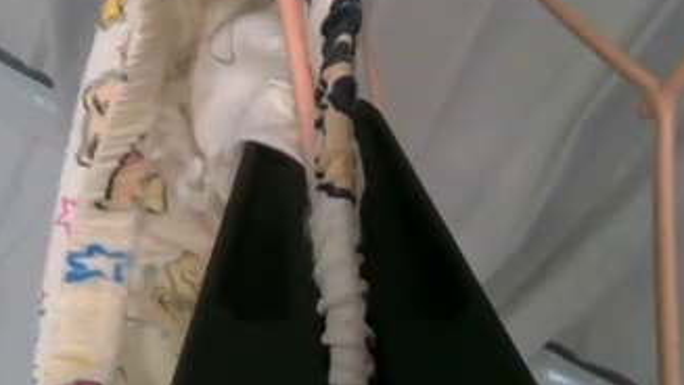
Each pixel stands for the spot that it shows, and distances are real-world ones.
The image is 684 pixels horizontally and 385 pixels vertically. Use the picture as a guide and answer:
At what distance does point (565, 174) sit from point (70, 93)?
88.1cm

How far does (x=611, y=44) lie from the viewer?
851mm

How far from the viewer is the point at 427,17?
37.30 inches

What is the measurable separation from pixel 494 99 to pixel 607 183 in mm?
189

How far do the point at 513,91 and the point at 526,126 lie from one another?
0.058 metres

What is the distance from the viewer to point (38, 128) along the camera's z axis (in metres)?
1.264

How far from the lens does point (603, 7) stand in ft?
2.755

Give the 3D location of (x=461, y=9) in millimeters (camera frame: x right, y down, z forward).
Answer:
(158, -247, 918)

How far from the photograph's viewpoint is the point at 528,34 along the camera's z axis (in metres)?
0.903

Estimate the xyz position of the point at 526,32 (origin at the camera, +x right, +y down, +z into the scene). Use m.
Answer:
(0.237, -0.210, 0.902)

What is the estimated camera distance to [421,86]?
1044mm

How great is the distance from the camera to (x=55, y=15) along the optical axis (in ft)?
3.682

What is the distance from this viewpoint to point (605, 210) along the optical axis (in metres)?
0.998

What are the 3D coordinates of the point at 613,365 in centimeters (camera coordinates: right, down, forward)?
(46.2, 29.4, 126.4)

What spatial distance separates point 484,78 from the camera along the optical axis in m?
0.981

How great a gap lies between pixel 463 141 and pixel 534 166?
0.116 meters
